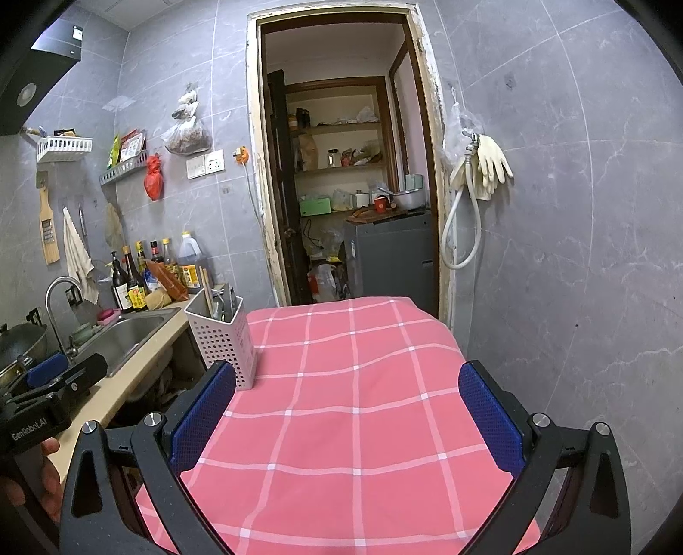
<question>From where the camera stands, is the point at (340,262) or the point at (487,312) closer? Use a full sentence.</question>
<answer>Comparing how far the point at (340,262) and the point at (487,312) are from the camera, the nearer is the point at (487,312).</answer>
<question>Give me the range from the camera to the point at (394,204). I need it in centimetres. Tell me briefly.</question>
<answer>The point at (394,204) is at a depth of 142cm.</answer>
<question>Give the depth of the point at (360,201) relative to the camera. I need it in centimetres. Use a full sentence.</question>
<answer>Relative to the camera, the point at (360,201) sits at a depth of 214cm.</answer>
